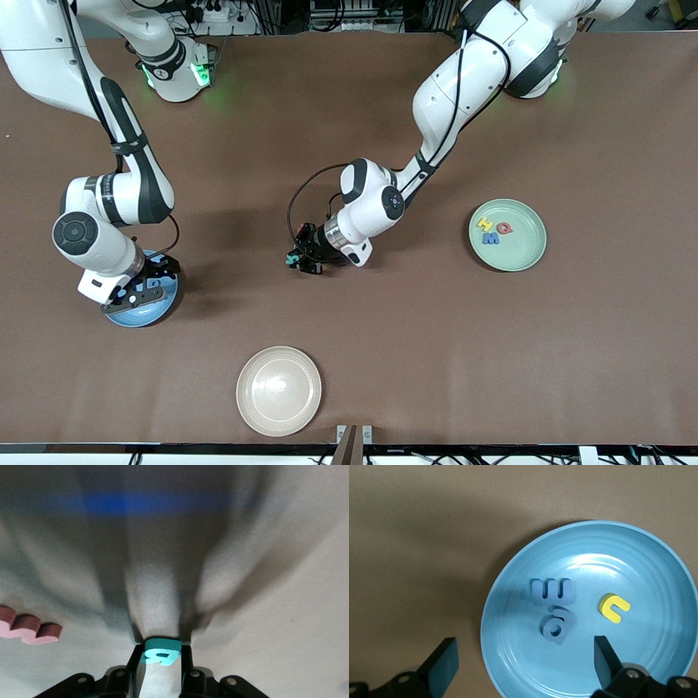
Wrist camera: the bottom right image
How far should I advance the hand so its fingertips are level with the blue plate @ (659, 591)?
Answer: 5.8 cm
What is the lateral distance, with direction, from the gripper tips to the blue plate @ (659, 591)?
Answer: Right 12.5 cm
